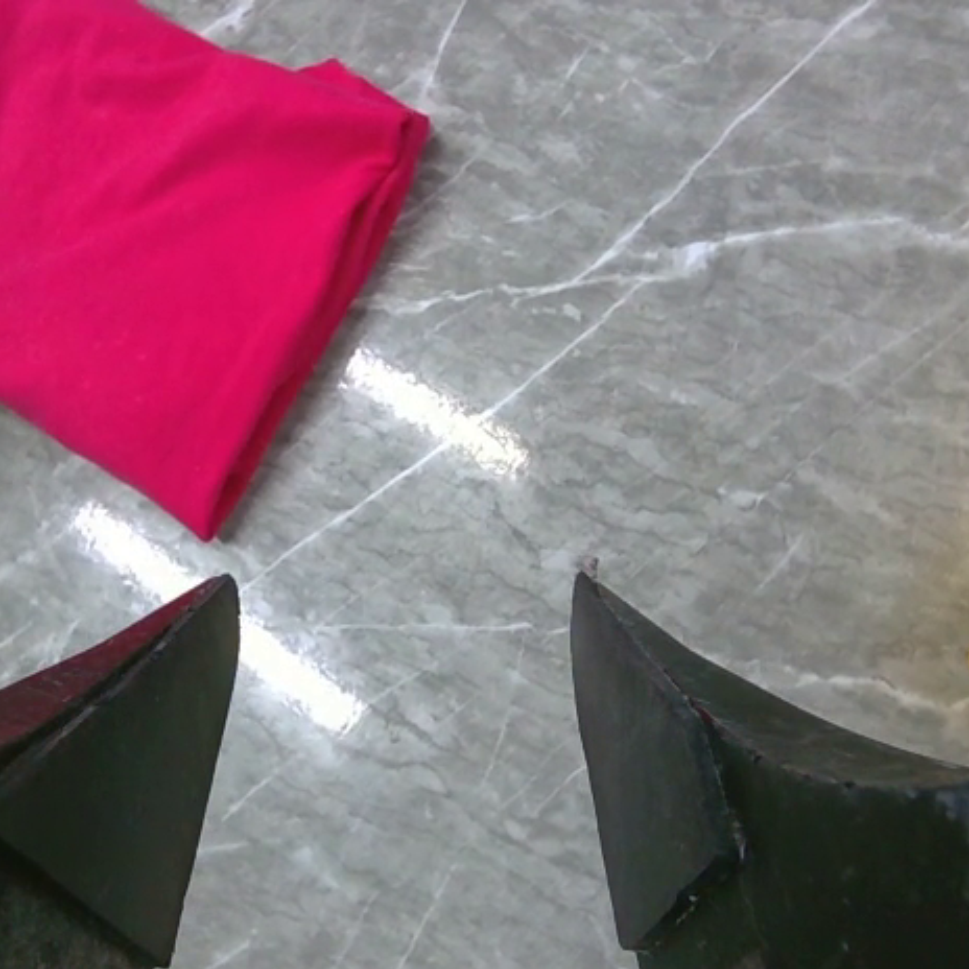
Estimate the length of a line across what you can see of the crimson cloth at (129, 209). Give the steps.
Actual size ≈ 19.6 cm
Opposite edges: (13, 408), (222, 51)
Size in the image = √((222 - 13)² + (408 - 51)²) = 414 px
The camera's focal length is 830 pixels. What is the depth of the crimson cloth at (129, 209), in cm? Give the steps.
Depth = focal length × actual size / size in the image = 830 × 19.6 / 414 = 39.3 cm
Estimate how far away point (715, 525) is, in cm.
32.7
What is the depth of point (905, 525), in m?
0.310
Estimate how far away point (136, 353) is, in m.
0.373
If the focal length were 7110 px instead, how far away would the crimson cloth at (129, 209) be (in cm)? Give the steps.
Depth = focal length × actual size / size in the image = 7110 × 19.6 / 414 = 336.6 cm
